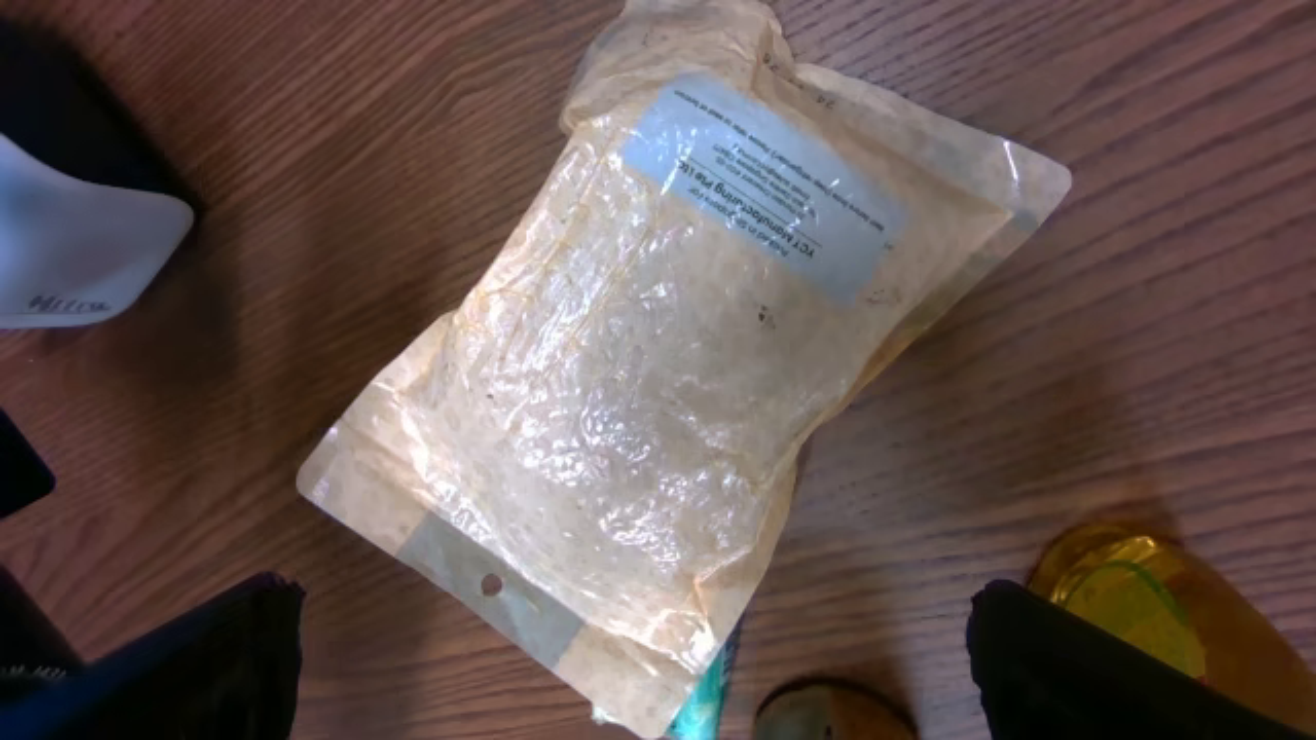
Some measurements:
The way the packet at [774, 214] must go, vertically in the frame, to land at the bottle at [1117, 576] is down.
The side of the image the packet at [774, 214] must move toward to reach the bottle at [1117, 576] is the right.
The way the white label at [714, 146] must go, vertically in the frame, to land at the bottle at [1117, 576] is down.
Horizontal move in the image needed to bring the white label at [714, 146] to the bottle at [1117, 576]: right.
